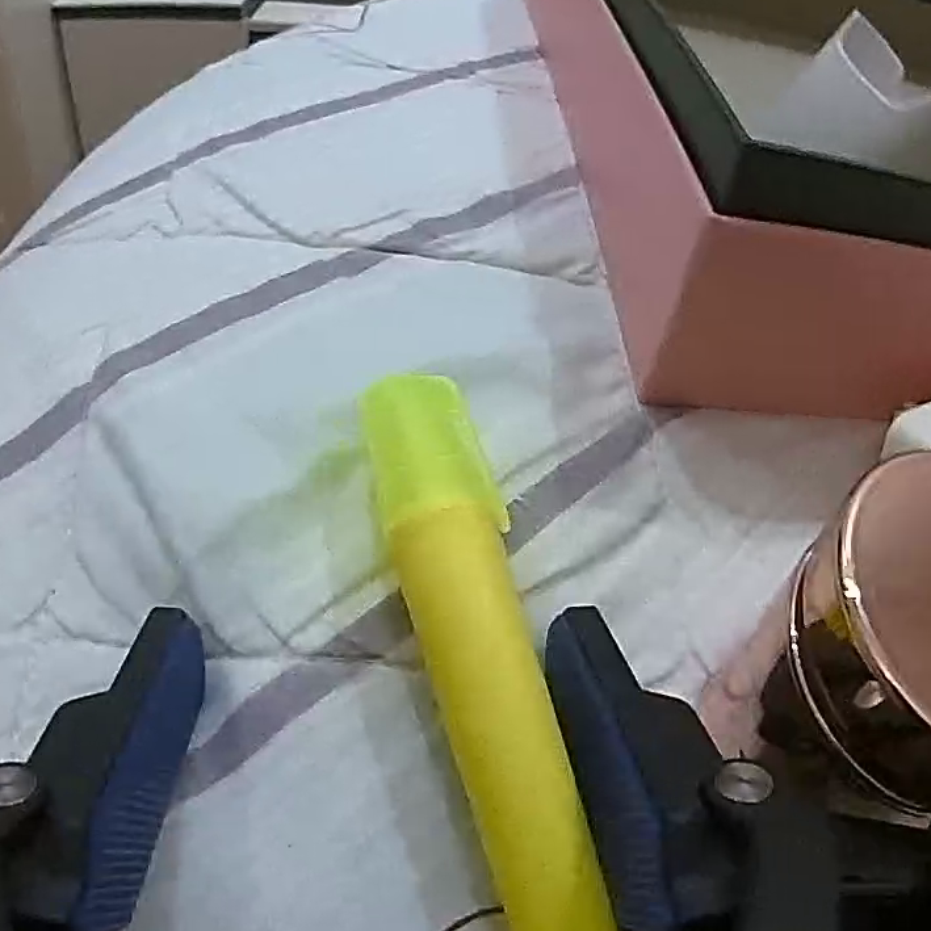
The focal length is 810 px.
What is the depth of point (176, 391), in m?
0.147
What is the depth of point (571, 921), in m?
0.081
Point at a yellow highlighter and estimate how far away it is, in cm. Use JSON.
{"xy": [433, 485], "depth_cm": 11.7}
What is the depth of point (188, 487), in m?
0.134
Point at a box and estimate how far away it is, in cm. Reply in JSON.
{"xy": [776, 277], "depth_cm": 12.9}
